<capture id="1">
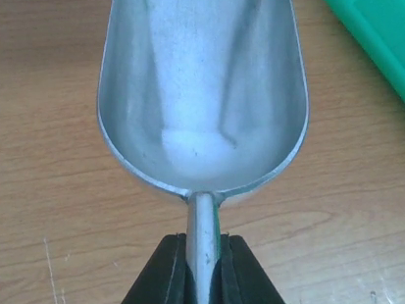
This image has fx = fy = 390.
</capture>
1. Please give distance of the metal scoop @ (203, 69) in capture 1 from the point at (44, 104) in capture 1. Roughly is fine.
103 millimetres.
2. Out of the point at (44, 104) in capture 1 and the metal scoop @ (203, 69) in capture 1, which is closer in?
The metal scoop @ (203, 69) in capture 1.
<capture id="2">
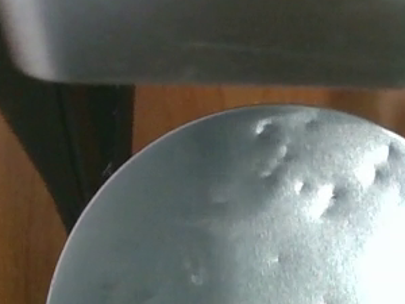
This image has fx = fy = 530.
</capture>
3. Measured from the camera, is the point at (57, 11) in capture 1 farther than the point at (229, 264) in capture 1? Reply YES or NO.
YES.
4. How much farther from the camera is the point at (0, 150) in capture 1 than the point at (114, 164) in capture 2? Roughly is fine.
30 millimetres.
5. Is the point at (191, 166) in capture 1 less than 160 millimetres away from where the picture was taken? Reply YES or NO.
YES.
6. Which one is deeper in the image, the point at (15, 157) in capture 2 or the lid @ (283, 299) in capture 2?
The point at (15, 157) in capture 2.
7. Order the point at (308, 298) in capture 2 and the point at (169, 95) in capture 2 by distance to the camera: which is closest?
The point at (308, 298) in capture 2.
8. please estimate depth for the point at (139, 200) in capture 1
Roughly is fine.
191 millimetres.
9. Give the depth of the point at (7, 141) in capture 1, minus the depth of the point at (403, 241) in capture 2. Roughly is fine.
93 millimetres.
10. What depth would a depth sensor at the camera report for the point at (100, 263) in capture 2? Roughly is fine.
96 millimetres.
